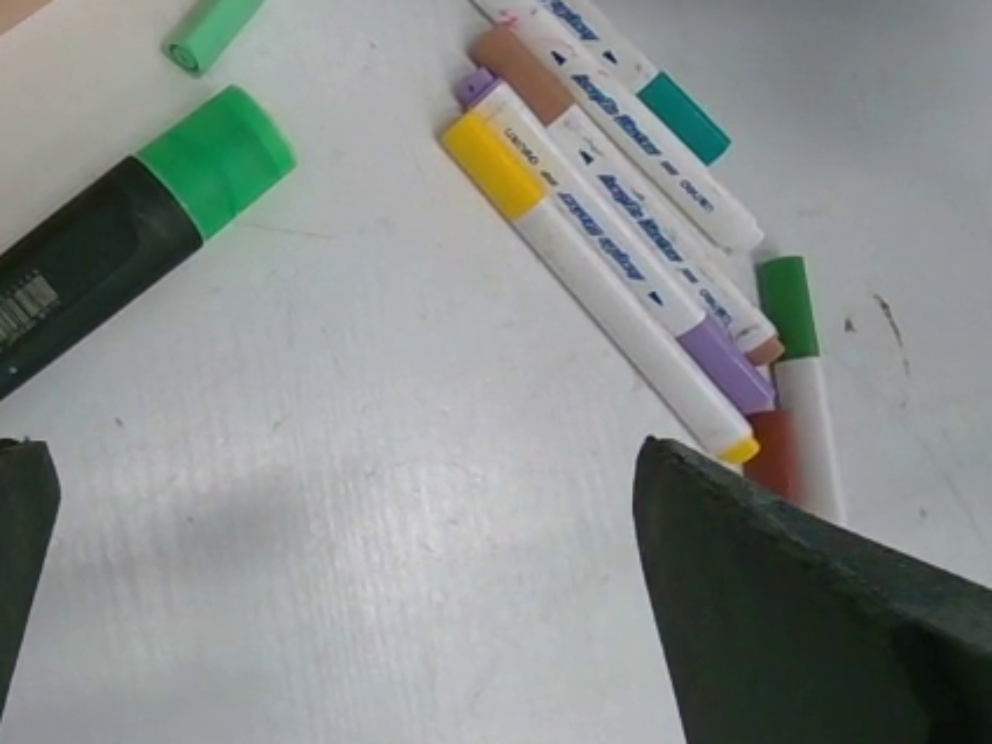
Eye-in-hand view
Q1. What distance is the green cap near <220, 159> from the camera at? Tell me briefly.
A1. The green cap near <220, 159> lies at roughly 242 mm from the camera.

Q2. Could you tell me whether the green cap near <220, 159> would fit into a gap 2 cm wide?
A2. nope

